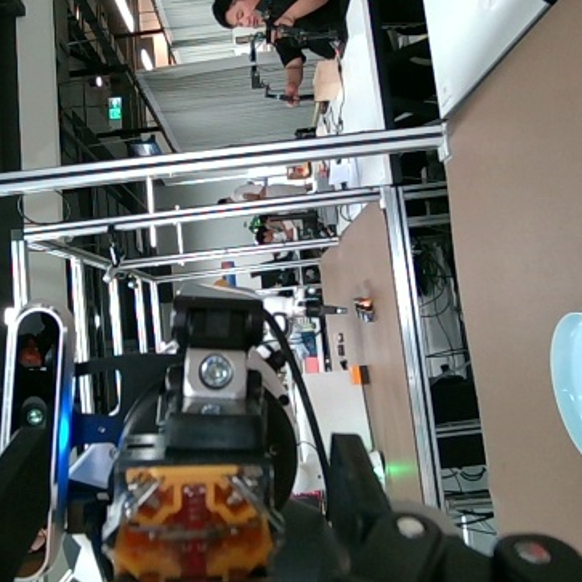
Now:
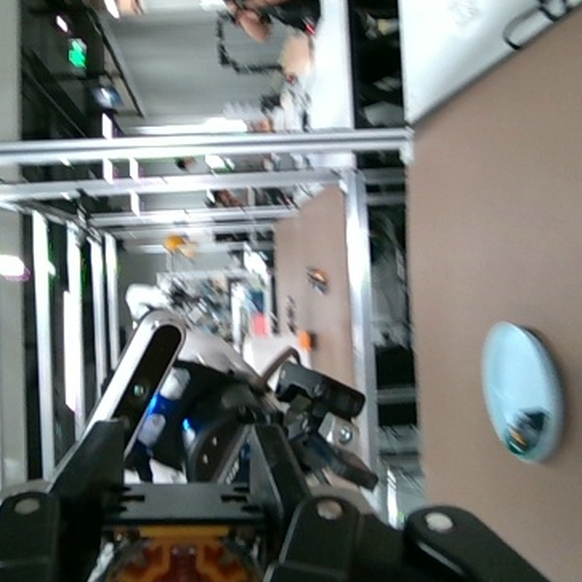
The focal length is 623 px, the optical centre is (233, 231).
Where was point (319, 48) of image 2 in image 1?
[347, 67]
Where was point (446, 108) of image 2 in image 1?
[481, 89]
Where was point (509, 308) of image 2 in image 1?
[575, 297]
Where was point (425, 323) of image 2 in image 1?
[480, 332]
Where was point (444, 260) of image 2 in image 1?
[495, 258]
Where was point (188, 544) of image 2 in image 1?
moved
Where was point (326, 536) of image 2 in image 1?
on the gripper
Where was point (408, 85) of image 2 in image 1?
[438, 79]
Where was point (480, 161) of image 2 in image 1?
[523, 137]
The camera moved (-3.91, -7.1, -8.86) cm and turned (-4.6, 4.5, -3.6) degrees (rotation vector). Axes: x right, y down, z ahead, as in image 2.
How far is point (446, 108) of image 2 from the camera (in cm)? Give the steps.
Same point in image 1: (481, 89)
Lens distortion: small
With the camera's turn undone = (481, 89) rotated by (4.6, -4.5, 3.6) degrees = (440, 55)
Disparity in y = 55 - 108 = -53 px
Pixels from centre = 55 - 231 = -176 px
Depth = (focal length · move down - pixels from centre · move ahead) / disparity = (623 · (-7.1) - (-176) · (-8.86)) / (-53) = (-4423.3 - 1559.36) / (-53) = -5982.66 / (-53) = 112.9 cm
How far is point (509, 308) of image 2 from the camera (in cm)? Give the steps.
Same point in image 1: (575, 297)
Lens distortion: small
With the camera's turn undone = (575, 297) rotated by (4.6, -4.5, 3.6) degrees = (509, 264)
Disparity in y = 264 - 308 = -44 px
Pixels from centre = 264 - 231 = 33 px
Depth = (focal length · move down - pixels from centre · move ahead) / disparity = (623 · (-7.1) - 33 · (-8.86)) / (-44) = (-4423.3 - (-292.38)) / (-44) = -4130.92 / (-44) = 93.9 cm
